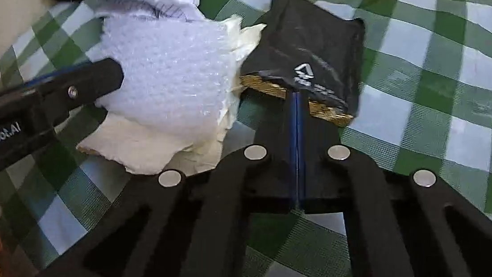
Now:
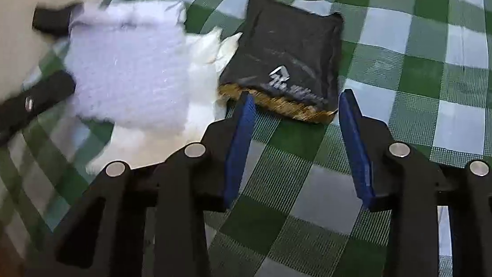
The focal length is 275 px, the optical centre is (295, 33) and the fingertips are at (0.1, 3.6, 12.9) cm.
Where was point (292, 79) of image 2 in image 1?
[316, 79]
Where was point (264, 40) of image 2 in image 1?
[290, 35]
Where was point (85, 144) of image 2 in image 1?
[75, 121]
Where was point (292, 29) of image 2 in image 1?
[318, 28]
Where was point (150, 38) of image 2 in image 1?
[172, 18]
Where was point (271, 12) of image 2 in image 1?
[298, 8]
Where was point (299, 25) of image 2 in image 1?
[324, 25]
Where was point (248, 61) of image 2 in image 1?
[272, 54]
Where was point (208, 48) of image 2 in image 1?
[228, 34]
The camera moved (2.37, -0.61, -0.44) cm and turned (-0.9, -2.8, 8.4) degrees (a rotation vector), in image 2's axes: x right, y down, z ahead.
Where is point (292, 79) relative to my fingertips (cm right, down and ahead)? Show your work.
Same point in image 1: (316, 79)
Lens distortion: small
Corrected for the turn = (316, 79) rotated by (0.9, 2.8, -8.4) degrees = (336, 70)
Shift in x = 336 - 292 = 44 px
Pixels from centre = 336 - 295 = 41 px
Depth = (focal length × move right - pixels from centre × move ahead) / shift = (275 × 2.37 - 41 × (-0.44)) / 44 = (651.75 - (-18.04)) / 44 = 669.79 / 44 = 15.2 cm
Right of the camera = (x - centre x) × depth / focal length = (292 - 295) × 15.2 / 275 = -0.2 cm
Down from the camera = (y - centre y) × depth / focal length = (79 - 33) × 15.2 / 275 = 2.5 cm
From the fingertips = (right, down, depth) - fingertips = (-0.2, 2.5, 15.2) - (0.1, 3.6, 12.9) = (-0.3, -1.1, 2.3) cm
Between the fingers? no
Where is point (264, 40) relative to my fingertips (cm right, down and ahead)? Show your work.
Same point in image 1: (290, 35)
Lens distortion: small
Corrected for the turn = (290, 35) rotated by (0.9, 2.8, -8.4) degrees = (303, 30)
Shift in x = 303 - 264 = 39 px
Pixels from centre = 303 - 295 = 8 px
Depth = (focal length × move right - pixels from centre × move ahead) / shift = (275 × 2.37 - 8 × (-0.44)) / 39 = (651.75 - (-3.52)) / 39 = 655.27 / 39 = 16.8 cm
Right of the camera = (x - centre x) × depth / focal length = (264 - 295) × 16.8 / 275 = -1.9 cm
Down from the camera = (y - centre y) × depth / focal length = (40 - 33) × 16.8 / 275 = 0.4 cm
From the fingertips = (right, down, depth) - fingertips = (-1.9, 0.4, 16.8) - (0.1, 3.6, 12.9) = (-2.0, -3.2, 3.9) cm
Between the fingers? no
